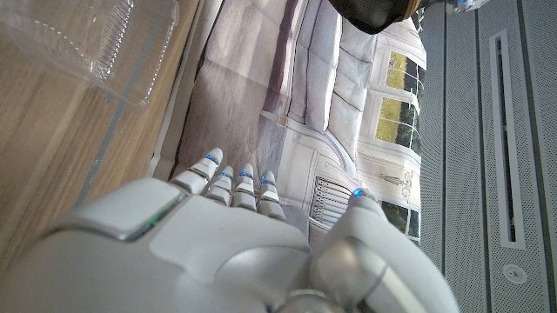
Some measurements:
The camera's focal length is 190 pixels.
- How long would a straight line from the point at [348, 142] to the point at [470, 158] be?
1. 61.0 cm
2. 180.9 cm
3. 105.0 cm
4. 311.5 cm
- 3. 105.0 cm
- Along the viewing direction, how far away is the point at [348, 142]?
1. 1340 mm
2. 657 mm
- 2. 657 mm
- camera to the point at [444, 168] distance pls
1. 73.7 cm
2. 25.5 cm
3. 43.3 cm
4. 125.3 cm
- 4. 125.3 cm
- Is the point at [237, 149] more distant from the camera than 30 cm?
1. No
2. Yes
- 2. Yes
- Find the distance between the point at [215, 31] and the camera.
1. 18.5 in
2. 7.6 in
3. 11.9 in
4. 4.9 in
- 1. 18.5 in
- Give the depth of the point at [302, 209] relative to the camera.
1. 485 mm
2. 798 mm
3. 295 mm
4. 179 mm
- 1. 485 mm
